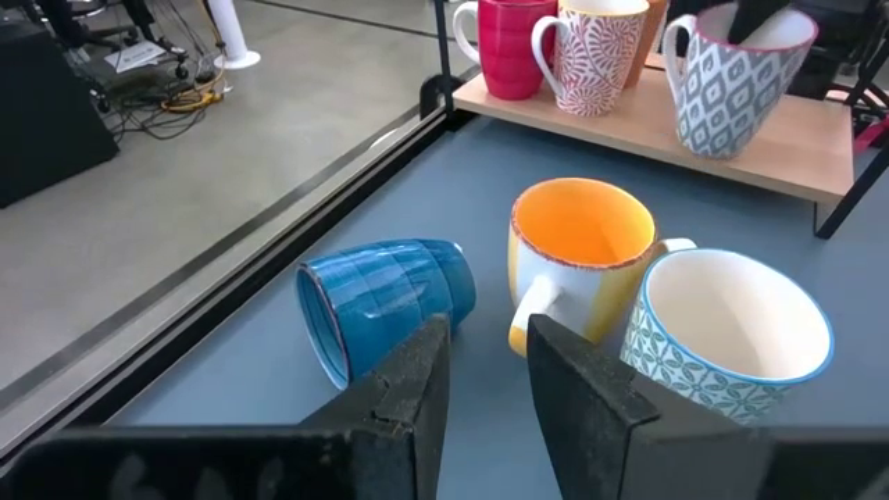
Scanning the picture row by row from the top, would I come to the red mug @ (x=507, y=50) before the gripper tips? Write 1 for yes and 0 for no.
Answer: 1.
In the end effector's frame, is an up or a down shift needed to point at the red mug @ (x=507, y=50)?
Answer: Up.
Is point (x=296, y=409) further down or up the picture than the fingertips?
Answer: Down.
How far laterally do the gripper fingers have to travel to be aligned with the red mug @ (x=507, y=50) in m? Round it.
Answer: Right 0.05 m.
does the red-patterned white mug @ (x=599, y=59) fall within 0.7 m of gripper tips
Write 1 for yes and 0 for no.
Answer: 1
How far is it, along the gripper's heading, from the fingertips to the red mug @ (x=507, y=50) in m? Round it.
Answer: 0.43 m.
